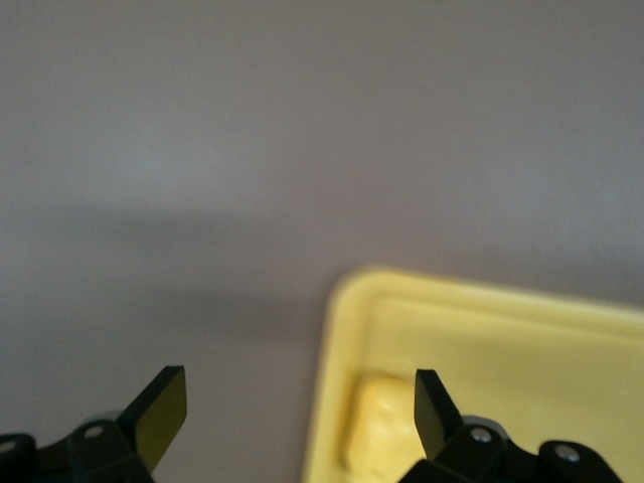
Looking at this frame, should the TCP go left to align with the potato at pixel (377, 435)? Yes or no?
No
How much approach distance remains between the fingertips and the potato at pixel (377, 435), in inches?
4
